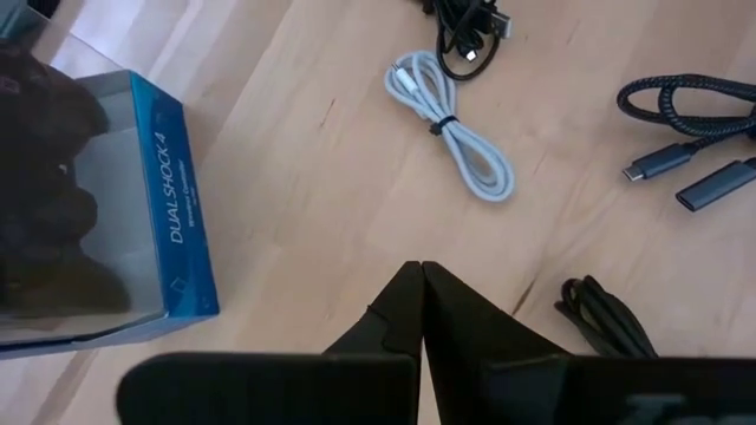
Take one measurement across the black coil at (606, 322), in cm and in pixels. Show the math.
Physical size ≈ 2.5 cm
Opposite edges: (588, 340), (625, 306)
Size in the image = √((625 - 588)² + (340 - 306)²) = 50 px
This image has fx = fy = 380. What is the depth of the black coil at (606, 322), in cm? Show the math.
Depth = focal length · physical size / size in the image = 380 · 2.5 / 50 = 19.0 cm
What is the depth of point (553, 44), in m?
0.249
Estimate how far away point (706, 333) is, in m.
0.198
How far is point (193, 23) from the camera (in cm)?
32.7
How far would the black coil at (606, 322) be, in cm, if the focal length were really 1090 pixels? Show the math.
Depth = focal length · physical size / size in the image = 1090 · 2.5 / 50 = 54.5 cm
